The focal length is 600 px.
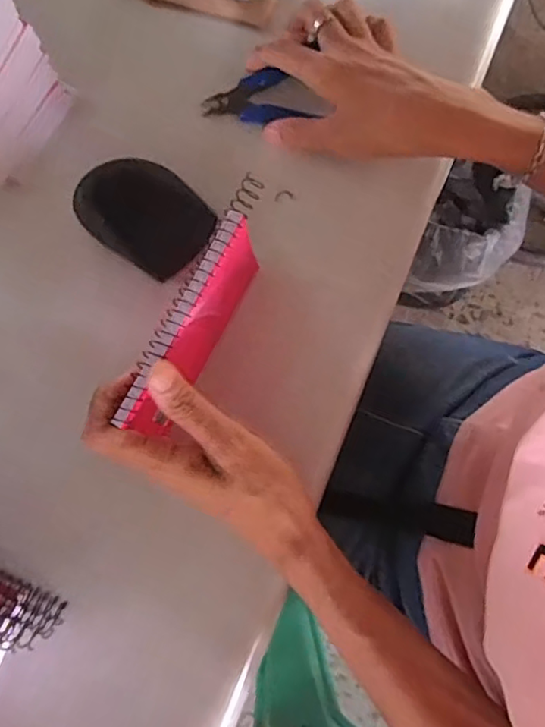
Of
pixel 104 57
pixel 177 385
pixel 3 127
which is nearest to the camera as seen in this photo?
pixel 177 385

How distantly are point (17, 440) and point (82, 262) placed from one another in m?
0.124

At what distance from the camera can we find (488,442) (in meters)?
0.405

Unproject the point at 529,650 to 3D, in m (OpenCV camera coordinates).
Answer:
(0.109, 0.120, 0.251)

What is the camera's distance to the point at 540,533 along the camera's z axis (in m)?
0.266

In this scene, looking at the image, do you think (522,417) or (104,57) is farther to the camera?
(104,57)

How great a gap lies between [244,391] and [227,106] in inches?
7.98

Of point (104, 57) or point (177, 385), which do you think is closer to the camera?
point (177, 385)

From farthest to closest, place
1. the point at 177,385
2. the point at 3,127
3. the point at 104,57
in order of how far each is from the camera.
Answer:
the point at 104,57 → the point at 3,127 → the point at 177,385

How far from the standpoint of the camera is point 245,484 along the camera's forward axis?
314 mm

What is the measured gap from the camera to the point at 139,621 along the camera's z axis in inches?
14.56

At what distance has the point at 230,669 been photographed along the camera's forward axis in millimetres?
366

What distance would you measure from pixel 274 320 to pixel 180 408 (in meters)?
0.117

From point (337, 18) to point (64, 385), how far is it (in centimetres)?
29.8

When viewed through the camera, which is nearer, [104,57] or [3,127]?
[3,127]

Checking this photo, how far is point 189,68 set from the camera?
431 millimetres

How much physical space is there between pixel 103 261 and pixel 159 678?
0.869 ft

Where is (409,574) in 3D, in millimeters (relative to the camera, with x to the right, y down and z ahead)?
(105, 159, 452)

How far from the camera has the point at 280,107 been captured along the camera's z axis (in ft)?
1.357

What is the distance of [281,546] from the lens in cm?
32.2

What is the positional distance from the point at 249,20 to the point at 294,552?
1.218ft

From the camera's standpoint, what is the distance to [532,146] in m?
0.345

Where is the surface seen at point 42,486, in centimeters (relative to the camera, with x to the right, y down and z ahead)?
(-14.2, 7.6, 37.7)
